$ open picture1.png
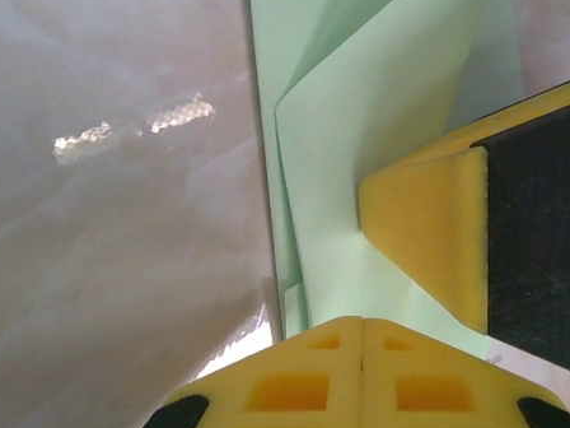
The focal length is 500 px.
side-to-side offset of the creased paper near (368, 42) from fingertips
right by 0.1 centimetres
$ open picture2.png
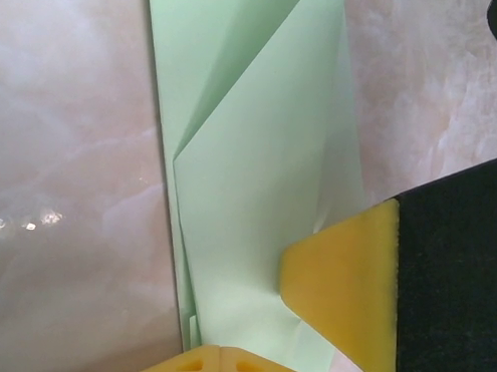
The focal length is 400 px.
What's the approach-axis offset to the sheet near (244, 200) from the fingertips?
3.6 centimetres
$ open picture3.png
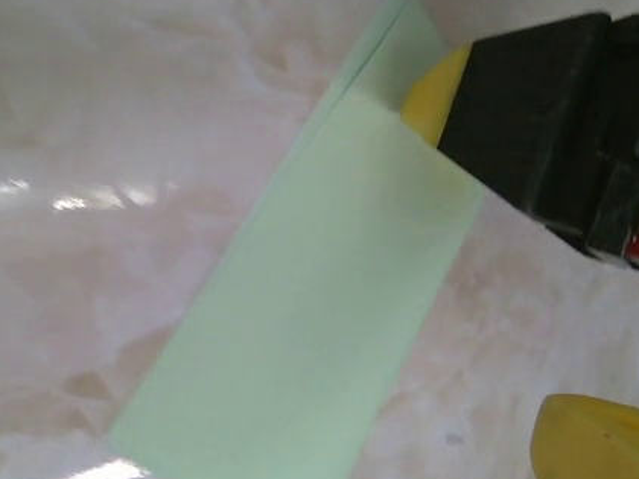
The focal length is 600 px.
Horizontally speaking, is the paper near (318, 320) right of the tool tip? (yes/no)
yes
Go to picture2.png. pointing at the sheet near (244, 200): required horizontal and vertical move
right by 0.7 centimetres, then up by 2.8 centimetres
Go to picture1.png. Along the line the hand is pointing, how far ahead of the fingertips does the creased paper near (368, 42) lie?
5.1 centimetres
